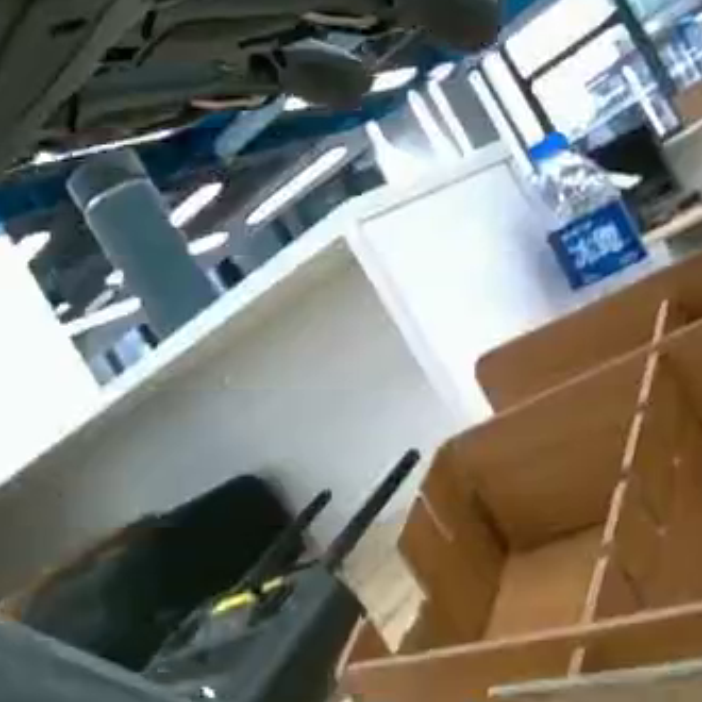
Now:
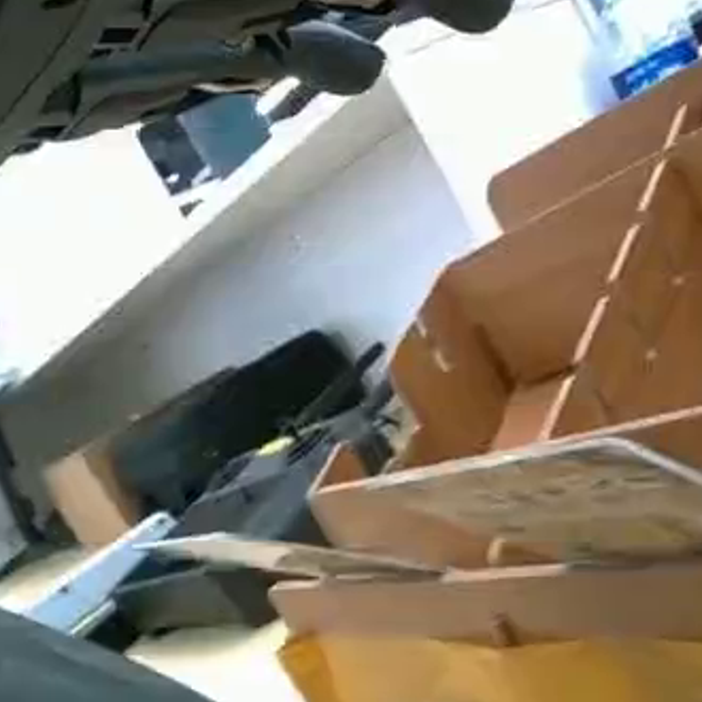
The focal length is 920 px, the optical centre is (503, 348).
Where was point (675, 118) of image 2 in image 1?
[659, 313]
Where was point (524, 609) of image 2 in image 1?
out of view
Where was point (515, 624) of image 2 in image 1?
out of view
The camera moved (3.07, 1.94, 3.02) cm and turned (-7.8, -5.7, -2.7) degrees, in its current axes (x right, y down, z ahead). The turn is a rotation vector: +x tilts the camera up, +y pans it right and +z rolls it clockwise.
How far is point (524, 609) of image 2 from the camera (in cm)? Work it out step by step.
Match in image 1: out of view, so can't triangulate
Depth: about 18.5 cm
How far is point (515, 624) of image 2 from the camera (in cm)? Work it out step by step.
Match in image 1: out of view, so can't triangulate
Depth: about 19.1 cm
